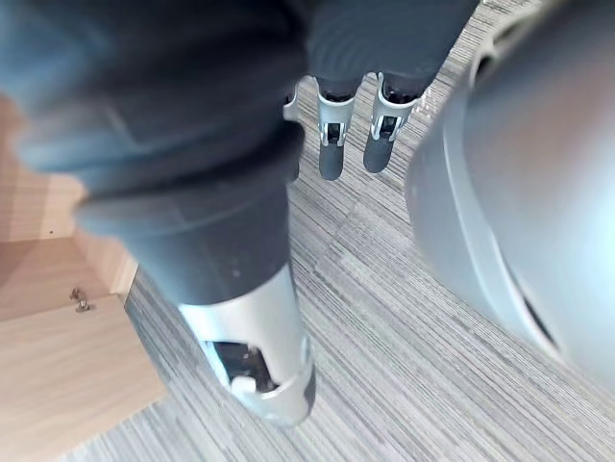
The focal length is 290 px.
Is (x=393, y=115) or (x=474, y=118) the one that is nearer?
(x=474, y=118)

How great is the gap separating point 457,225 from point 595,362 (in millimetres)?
51

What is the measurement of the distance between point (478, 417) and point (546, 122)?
67.5 centimetres

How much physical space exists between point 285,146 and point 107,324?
4.138ft

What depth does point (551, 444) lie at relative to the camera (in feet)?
1.625

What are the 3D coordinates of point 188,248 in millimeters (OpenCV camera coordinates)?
(-18, 1, 49)

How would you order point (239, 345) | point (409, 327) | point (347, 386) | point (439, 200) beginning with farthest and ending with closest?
1. point (347, 386)
2. point (409, 327)
3. point (439, 200)
4. point (239, 345)

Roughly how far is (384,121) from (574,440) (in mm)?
658

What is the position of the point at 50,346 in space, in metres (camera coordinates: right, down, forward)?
(-0.773, 0.327, 0.911)

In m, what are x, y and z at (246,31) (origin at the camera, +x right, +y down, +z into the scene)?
(-0.007, -0.028, 0.039)

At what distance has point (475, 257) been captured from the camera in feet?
0.311

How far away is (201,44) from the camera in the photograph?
0.037 m

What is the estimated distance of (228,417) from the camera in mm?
998

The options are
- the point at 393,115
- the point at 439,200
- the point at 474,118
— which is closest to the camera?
the point at 474,118

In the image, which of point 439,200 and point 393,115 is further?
point 393,115

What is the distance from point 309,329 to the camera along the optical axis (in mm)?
759

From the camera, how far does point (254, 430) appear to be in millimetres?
926

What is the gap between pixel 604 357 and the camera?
0.072 m

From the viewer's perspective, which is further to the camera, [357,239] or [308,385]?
[357,239]

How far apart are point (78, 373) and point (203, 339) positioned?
1140 millimetres

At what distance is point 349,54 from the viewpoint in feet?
0.189

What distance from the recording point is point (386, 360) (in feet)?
2.125

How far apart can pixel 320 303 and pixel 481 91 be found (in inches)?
26.73
